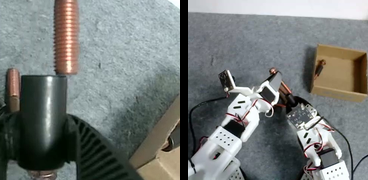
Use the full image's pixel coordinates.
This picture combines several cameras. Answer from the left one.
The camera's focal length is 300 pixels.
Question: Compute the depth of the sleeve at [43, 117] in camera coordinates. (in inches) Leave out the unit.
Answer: 4.5

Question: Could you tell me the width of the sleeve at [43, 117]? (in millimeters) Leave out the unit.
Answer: 18

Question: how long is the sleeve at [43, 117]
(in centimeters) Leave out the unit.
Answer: 3.6

